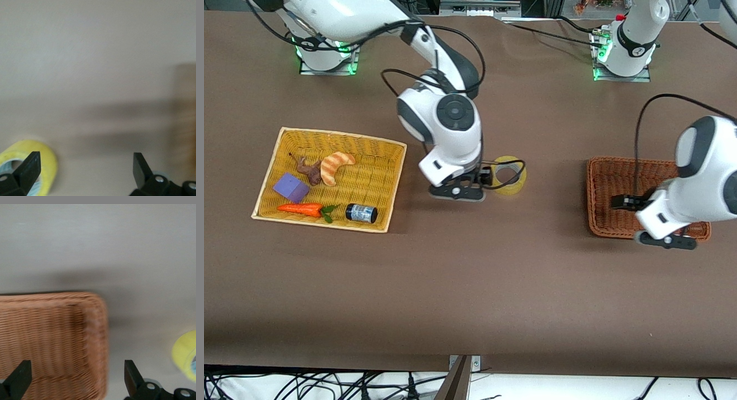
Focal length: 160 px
the tape at [191, 347] range from camera ... 0.355 m
the point at [154, 336] depth estimate ... 0.372 m
the point at [61, 355] depth ... 0.348 m
nearer of the point at [69, 233] and the point at [6, 363] ... the point at [69, 233]
farthest of the point at [77, 372] and the point at [34, 307] ... the point at [77, 372]
lens-to-point at [85, 320] distance ... 0.330 m
